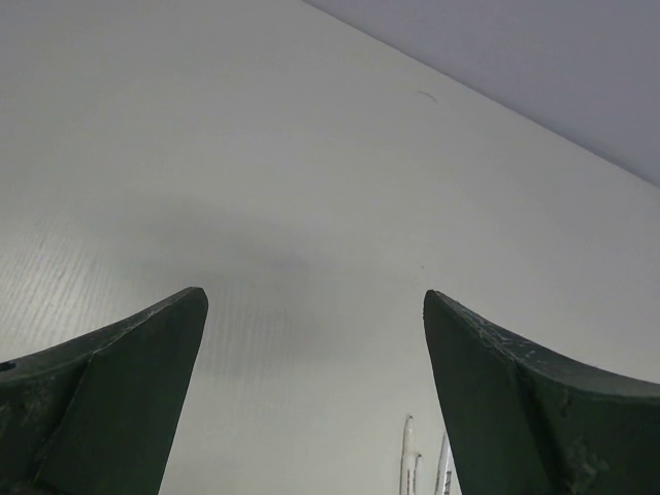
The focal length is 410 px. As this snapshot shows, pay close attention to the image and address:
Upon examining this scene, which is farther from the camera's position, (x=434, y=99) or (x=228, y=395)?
(x=434, y=99)

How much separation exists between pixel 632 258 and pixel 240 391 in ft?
2.106

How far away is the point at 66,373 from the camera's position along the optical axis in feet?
0.242

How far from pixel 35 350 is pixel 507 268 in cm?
45.4

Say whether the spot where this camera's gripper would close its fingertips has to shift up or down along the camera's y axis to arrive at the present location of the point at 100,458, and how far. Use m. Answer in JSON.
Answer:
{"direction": "down", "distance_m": 0.025}

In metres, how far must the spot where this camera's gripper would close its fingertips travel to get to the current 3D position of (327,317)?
0.193

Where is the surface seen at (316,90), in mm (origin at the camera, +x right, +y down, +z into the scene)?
(-14, -178, 449)

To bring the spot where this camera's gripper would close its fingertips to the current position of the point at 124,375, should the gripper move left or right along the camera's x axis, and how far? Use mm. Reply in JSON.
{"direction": "left", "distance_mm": 49}

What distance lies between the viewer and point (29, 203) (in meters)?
0.271

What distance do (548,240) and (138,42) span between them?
0.528 meters

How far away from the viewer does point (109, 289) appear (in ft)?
0.893

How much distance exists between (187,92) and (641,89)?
652 millimetres

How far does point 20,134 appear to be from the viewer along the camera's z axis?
286 mm

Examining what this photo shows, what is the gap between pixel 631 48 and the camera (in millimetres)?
546

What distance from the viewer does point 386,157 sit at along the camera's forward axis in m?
0.455

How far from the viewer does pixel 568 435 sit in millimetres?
61

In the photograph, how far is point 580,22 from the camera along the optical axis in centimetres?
51.7

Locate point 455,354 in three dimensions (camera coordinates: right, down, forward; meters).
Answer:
(0.035, 0.029, 0.111)

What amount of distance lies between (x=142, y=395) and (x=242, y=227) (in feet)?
0.797

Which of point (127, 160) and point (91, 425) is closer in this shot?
point (91, 425)

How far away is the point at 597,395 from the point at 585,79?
0.694m

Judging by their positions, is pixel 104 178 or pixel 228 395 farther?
pixel 104 178

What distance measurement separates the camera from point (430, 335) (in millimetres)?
137

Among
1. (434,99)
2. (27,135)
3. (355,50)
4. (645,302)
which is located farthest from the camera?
(645,302)

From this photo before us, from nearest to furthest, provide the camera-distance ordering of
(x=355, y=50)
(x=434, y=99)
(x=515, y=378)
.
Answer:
(x=515, y=378) → (x=355, y=50) → (x=434, y=99)

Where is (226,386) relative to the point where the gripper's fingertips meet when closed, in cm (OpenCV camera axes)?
(-7.3, 7.6, 13.1)

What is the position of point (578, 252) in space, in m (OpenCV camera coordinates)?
(0.348, 0.003, 0.559)
